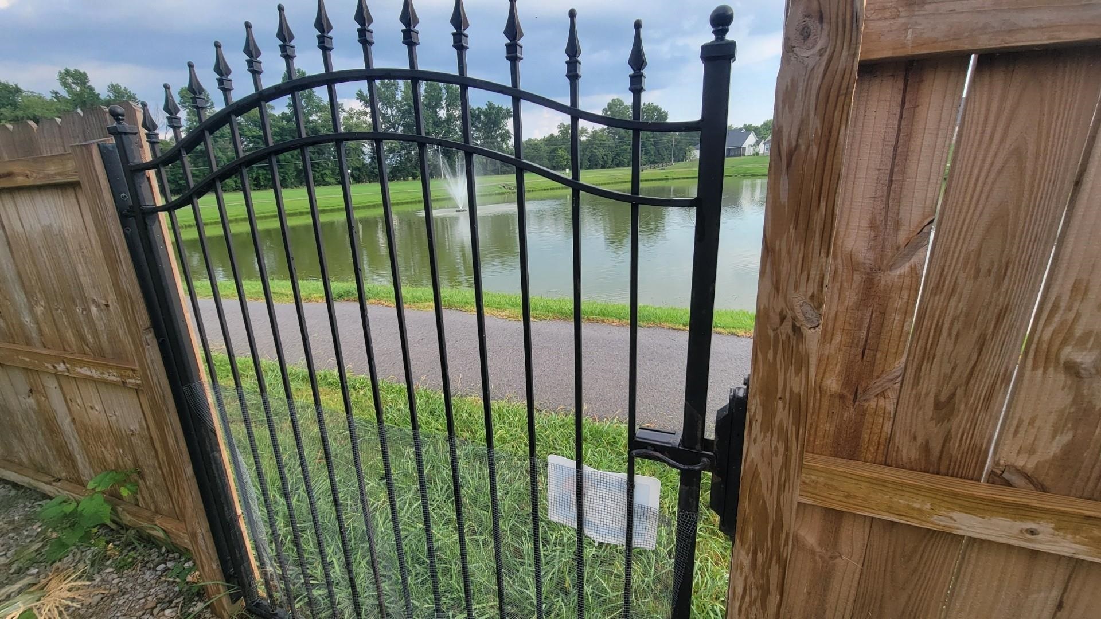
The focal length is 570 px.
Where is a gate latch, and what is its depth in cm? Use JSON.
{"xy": [708, 456], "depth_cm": 114.4}
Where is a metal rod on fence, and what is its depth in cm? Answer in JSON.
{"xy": [575, 234], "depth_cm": 108.8}
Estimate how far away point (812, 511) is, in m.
1.121
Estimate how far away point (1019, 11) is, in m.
0.813
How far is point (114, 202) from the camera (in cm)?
155.2
